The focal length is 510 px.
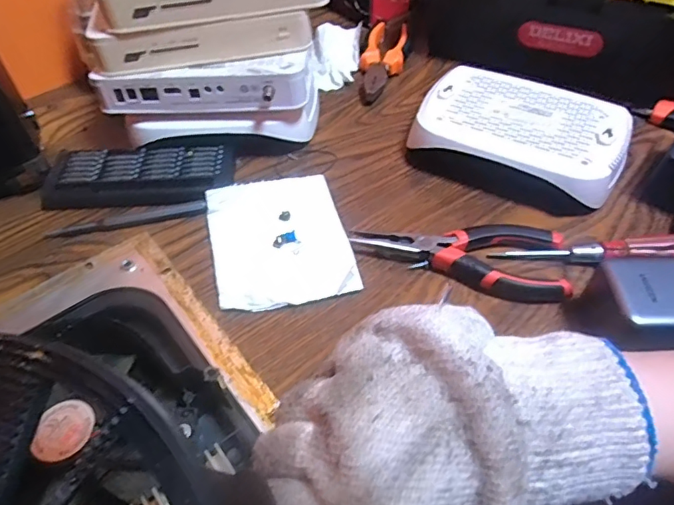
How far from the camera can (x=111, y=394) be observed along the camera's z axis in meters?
0.174

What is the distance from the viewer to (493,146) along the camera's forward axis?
1.338 feet

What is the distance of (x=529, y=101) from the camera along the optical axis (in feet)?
1.496

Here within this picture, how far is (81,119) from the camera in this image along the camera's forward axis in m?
0.505

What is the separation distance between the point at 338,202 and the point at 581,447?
0.937ft

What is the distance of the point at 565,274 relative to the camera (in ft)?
1.272

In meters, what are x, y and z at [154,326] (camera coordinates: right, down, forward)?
(-0.115, 0.047, 0.320)

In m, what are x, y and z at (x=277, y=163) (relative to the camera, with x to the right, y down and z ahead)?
(-0.053, -0.080, 0.458)

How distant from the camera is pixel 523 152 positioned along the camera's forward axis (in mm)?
403

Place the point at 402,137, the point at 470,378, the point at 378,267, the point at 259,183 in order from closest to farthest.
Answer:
the point at 470,378
the point at 378,267
the point at 259,183
the point at 402,137

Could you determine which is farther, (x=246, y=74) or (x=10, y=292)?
(x=246, y=74)

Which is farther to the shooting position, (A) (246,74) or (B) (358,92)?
(B) (358,92)

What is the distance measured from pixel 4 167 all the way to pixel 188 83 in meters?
0.158

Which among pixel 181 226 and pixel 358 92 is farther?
pixel 358 92

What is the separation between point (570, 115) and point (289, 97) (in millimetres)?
241

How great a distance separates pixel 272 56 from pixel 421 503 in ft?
1.207

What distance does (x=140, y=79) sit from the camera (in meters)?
0.408

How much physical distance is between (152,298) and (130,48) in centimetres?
20.4

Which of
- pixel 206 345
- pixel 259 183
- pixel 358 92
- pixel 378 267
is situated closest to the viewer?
pixel 206 345

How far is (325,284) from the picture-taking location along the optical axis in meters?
0.367

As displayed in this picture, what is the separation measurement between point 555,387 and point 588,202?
0.869ft

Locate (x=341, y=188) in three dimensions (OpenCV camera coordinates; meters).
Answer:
(0.004, -0.055, 0.434)

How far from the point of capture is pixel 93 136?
18.95 inches
